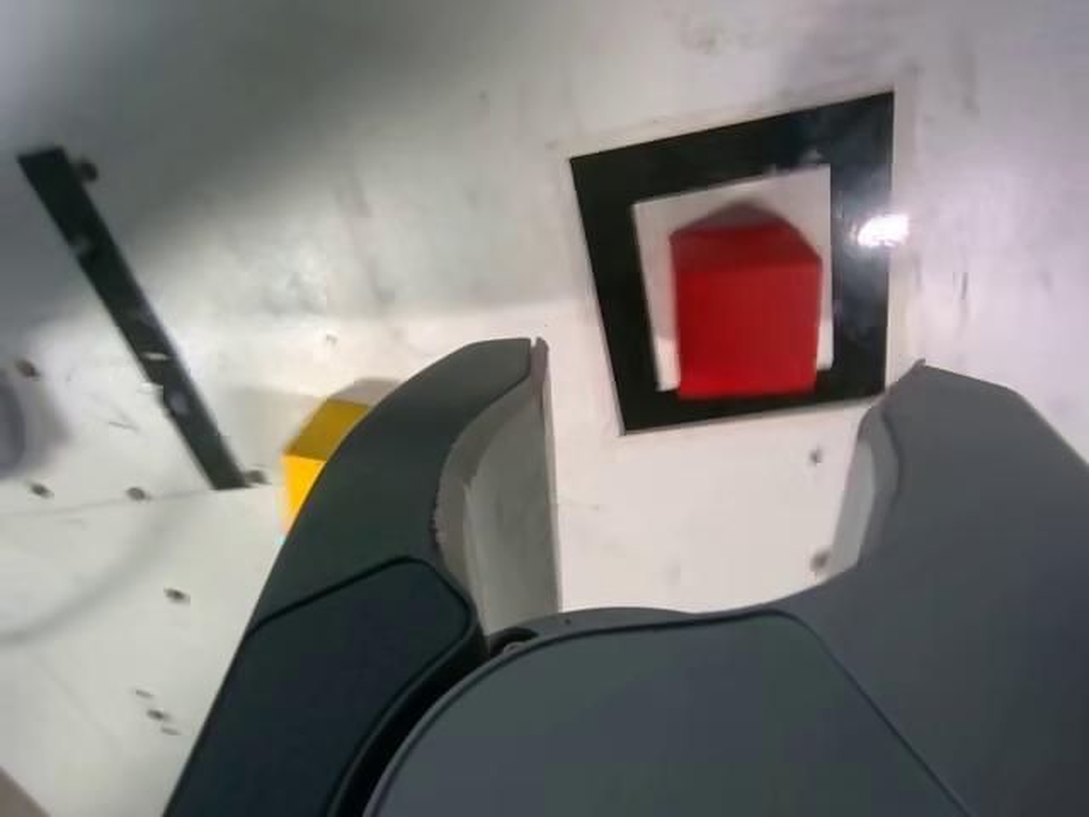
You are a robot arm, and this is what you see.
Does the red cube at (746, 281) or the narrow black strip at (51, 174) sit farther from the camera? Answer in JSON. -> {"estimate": "narrow black strip"}
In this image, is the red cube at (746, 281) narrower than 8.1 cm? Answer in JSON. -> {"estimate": true}
